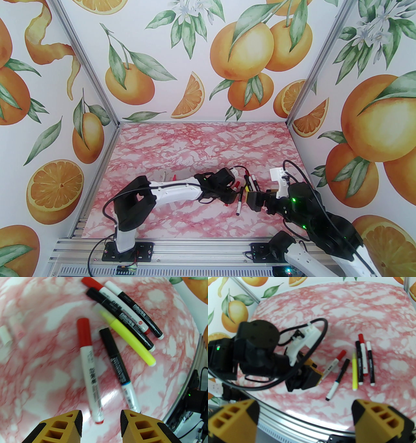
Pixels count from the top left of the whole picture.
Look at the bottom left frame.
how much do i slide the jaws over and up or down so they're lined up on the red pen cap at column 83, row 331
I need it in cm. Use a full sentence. To point right at the red pen cap at column 83, row 331, I need to shift 1.3 centimetres to the left and 5.3 centimetres up.
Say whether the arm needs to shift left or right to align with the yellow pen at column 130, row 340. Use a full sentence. Compared with the jaws, the yellow pen at column 130, row 340 is off to the right.
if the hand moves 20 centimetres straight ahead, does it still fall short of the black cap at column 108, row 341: nope
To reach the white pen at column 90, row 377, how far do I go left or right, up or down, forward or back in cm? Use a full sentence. The TCP reaches the white pen at column 90, row 377 after a tool-frame translation of 0.5 centimetres to the left, 0.5 centimetres up and 4.6 centimetres forward.
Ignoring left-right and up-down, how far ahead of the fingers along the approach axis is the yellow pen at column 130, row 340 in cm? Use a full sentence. Along the tool axis, the yellow pen at column 130, row 340 sits beyond the tool tip by 8.9 centimetres.
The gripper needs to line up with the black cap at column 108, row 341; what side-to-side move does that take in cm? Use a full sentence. The left/right gap between the gripper fingers and the black cap at column 108, row 341 measures 1.8 centimetres to the right.
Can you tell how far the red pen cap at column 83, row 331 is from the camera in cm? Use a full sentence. The picture puts the red pen cap at column 83, row 331 at a depth of 13.4 centimetres.
